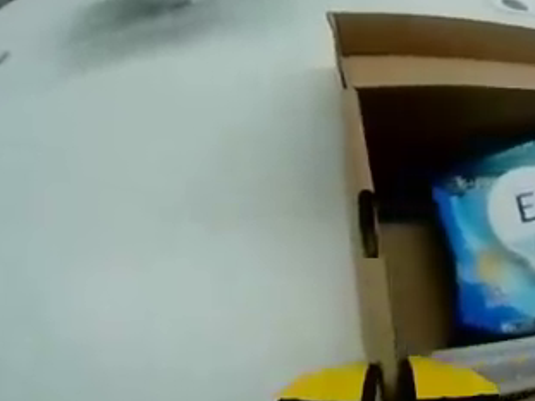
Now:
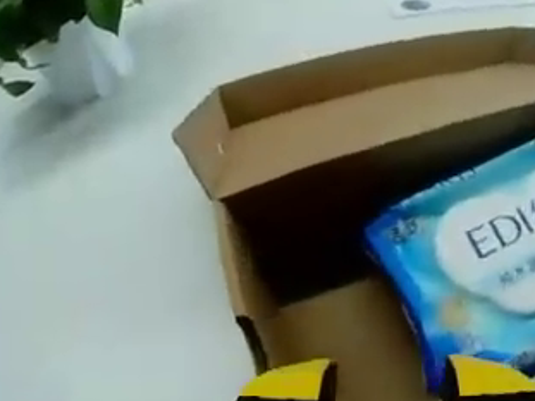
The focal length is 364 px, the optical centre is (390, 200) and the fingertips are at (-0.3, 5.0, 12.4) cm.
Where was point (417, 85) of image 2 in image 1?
[517, 66]
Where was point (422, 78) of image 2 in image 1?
[522, 63]
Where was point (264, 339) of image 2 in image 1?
[376, 221]
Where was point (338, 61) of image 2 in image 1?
[454, 23]
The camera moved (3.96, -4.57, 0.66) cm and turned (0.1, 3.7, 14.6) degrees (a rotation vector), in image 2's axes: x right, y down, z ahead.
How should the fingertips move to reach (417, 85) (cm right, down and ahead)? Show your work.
Match in image 1: (517, 66)
Lens distortion: too large to triangulate
Depth ≈ 30.4 cm
Right of the camera ≈ 2.4 cm
Down from the camera ≈ -10.0 cm
Offset = (right, down, depth) - fingertips = (2.4, -10.0, 30.4) - (-0.3, 5.0, 12.4) = (2.7, -15.0, 18.0) cm
Is that point where the fingertips would close? no
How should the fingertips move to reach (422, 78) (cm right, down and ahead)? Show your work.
Match in image 1: (522, 63)
Lens distortion: too large to triangulate
Depth ≈ 33.1 cm
Right of the camera ≈ 3.1 cm
Down from the camera ≈ -11.6 cm
Offset = (right, down, depth) - fingertips = (3.1, -11.6, 33.1) - (-0.3, 5.0, 12.4) = (3.4, -16.6, 20.7) cm
Is that point where the fingertips would close? no
